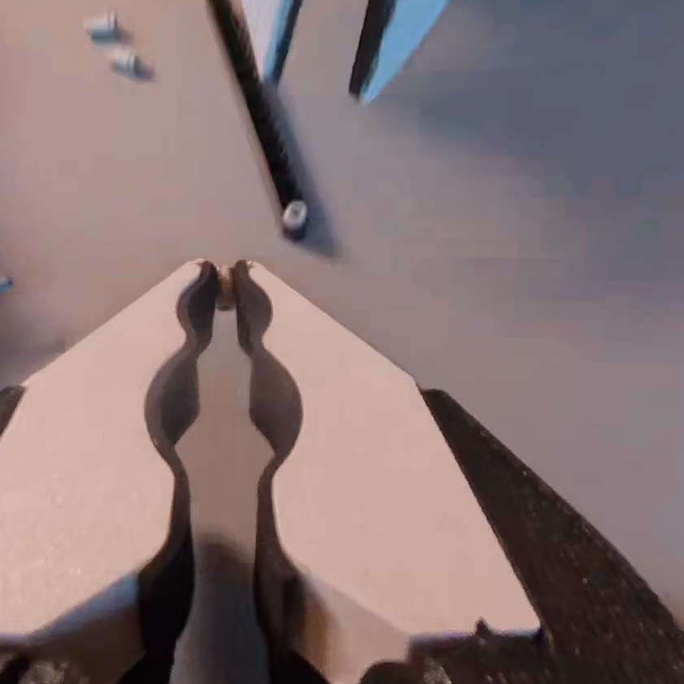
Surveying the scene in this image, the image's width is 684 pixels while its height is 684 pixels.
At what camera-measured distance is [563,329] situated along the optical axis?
0.181 metres

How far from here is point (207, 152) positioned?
18.4 centimetres

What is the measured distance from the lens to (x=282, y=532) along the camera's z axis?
7.5 centimetres

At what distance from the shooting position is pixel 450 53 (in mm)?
208

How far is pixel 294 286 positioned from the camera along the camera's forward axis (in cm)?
17.4

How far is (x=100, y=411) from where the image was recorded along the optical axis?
8.7 centimetres

